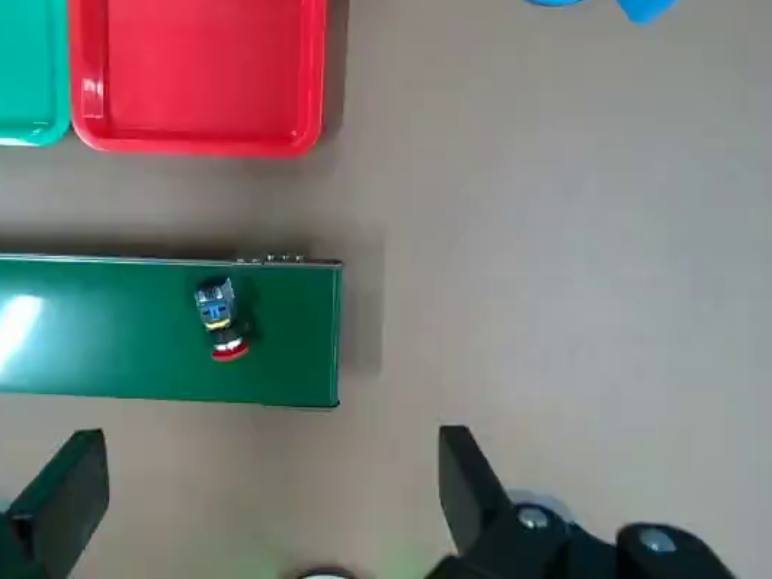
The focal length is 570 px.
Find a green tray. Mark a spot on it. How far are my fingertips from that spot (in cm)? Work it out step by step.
Where the fingertips would meet: pixel (277, 429), depth ≈ 15.6 cm
Green tray: pixel (50, 325), depth ≈ 58.8 cm
Forward = object depth - fingertip depth = 58.8 - 15.6 = 43.2 cm
Right of the fingertips ≈ -26.3 cm
Down from the fingertips ≈ 4.3 cm
Total distance = √(forward² + right² + down²) = √(43.2² + (-26.3)² + 4.3²) = 50.8 cm
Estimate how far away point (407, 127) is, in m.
0.610
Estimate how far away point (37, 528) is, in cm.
10.6
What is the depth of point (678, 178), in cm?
60.9
